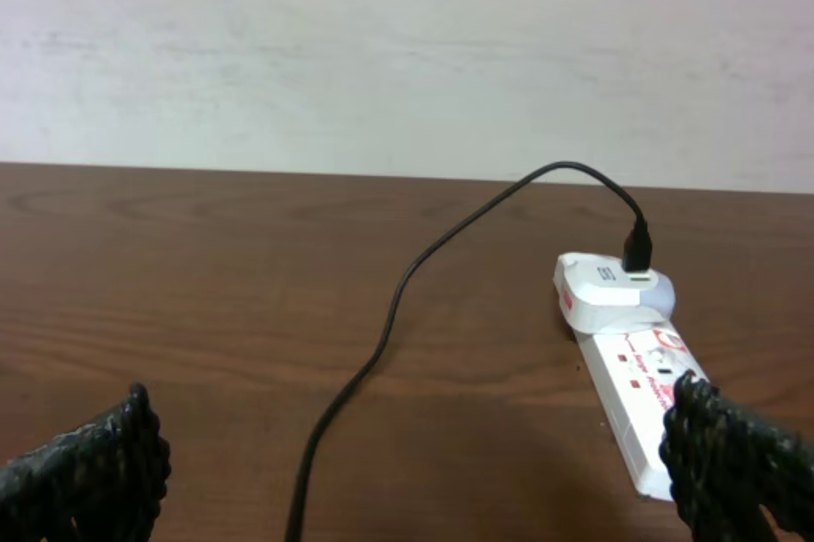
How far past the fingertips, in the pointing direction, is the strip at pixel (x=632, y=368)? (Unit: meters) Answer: Estimated 0.178 meters.
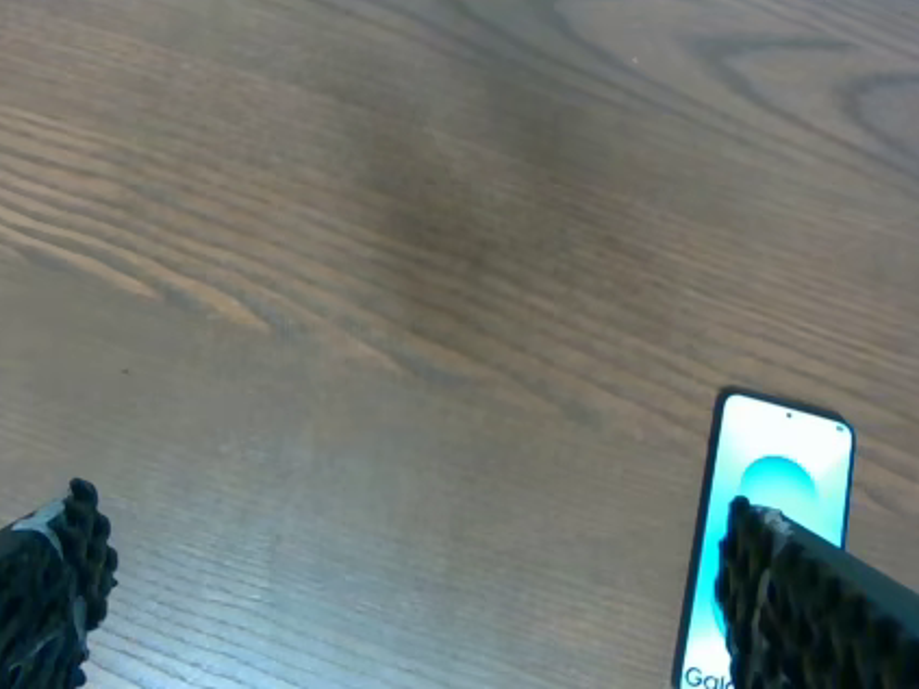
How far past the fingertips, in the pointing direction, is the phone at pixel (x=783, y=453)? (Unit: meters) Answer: Estimated 0.228 meters.
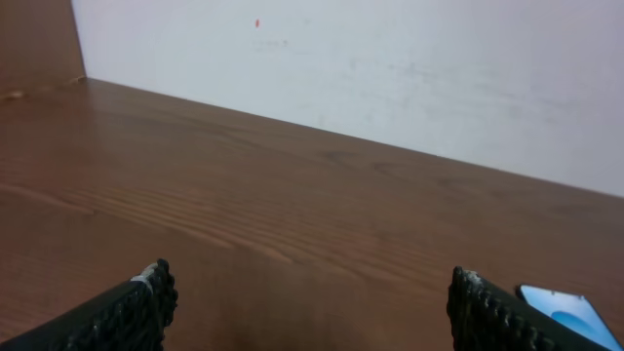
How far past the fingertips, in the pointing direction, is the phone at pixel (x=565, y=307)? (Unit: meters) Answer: Estimated 0.159 meters.
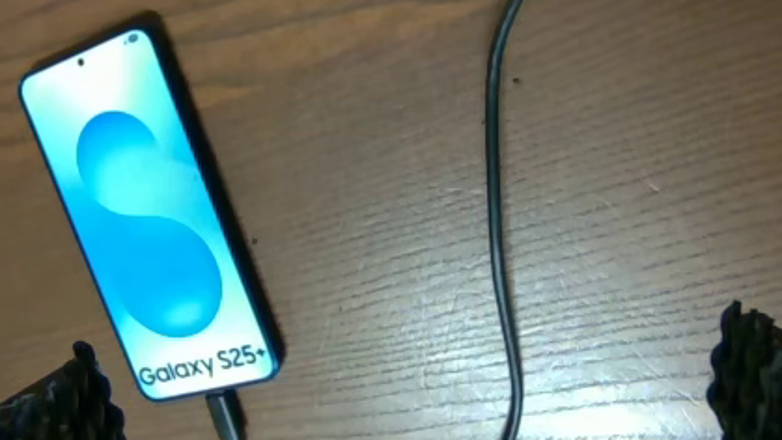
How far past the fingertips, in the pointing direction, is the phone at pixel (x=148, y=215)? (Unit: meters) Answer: Estimated 0.153 meters.
